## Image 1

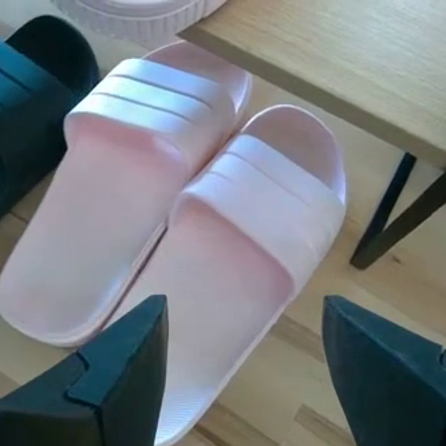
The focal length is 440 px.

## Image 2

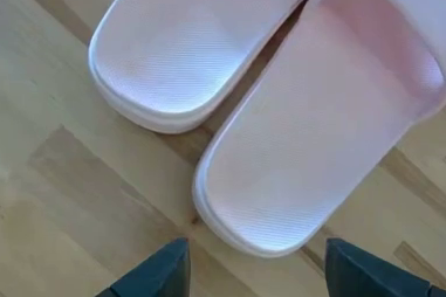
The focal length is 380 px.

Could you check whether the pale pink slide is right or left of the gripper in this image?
right
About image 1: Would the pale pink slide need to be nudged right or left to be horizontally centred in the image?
right
